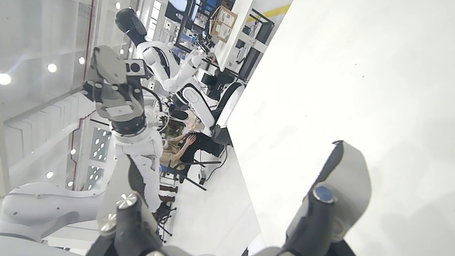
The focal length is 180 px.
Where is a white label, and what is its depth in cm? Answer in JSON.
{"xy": [115, 111], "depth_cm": 30.5}
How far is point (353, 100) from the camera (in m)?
0.235
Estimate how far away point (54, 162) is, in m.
4.535
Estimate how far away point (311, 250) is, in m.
0.062
